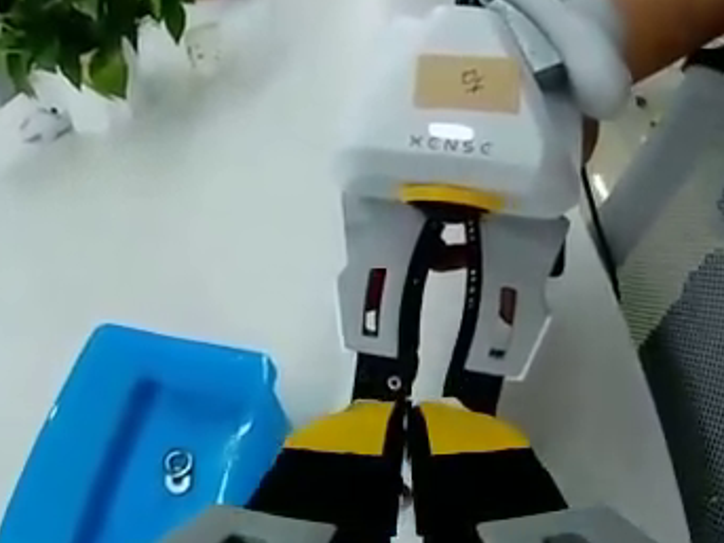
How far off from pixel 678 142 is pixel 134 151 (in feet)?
1.920

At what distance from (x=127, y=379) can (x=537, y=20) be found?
28.4cm

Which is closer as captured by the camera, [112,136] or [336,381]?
[336,381]

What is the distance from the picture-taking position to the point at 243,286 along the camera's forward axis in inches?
12.82

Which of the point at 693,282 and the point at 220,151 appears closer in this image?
the point at 693,282

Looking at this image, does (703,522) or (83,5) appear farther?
(83,5)

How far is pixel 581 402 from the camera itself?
23.0cm

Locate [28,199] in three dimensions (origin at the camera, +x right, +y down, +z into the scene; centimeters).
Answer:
(-43.6, -7.1, 45.5)

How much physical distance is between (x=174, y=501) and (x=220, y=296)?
157 millimetres

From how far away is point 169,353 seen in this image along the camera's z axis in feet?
0.755

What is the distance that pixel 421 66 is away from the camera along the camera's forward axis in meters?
0.102

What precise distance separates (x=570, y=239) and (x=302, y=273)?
0.209m

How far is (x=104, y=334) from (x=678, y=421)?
371 millimetres

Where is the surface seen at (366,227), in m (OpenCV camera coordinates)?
(0.002, -0.017, 0.170)

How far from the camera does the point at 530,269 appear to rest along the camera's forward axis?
155mm

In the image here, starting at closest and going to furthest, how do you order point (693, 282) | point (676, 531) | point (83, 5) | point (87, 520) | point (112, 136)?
1. point (676, 531)
2. point (87, 520)
3. point (693, 282)
4. point (83, 5)
5. point (112, 136)

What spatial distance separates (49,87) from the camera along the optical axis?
51.4cm

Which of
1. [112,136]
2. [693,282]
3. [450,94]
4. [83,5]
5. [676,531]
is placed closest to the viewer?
[450,94]

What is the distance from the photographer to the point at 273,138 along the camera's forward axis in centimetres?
48.7

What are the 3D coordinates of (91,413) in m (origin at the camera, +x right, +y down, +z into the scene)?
(-0.158, 0.088, 0.218)

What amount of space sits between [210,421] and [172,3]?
1.712ft

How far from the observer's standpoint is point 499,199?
106mm

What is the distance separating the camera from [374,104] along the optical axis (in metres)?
0.104
